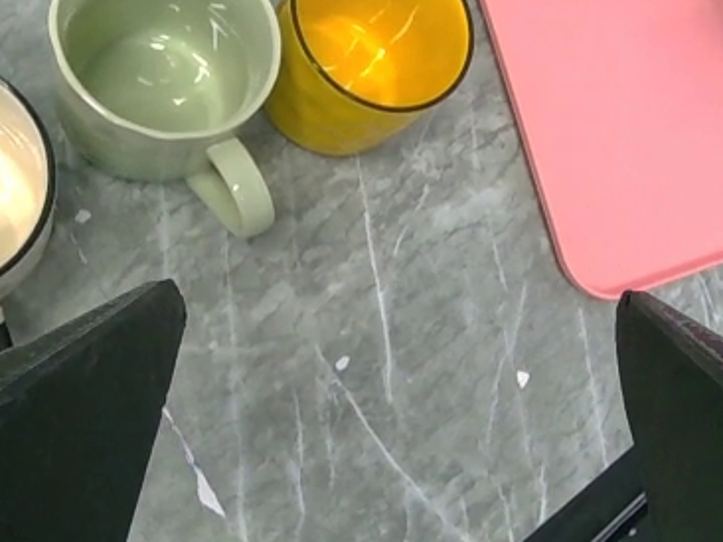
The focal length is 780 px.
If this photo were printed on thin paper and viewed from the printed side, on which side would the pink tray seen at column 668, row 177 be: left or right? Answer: right
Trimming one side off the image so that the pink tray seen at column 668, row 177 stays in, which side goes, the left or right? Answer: left
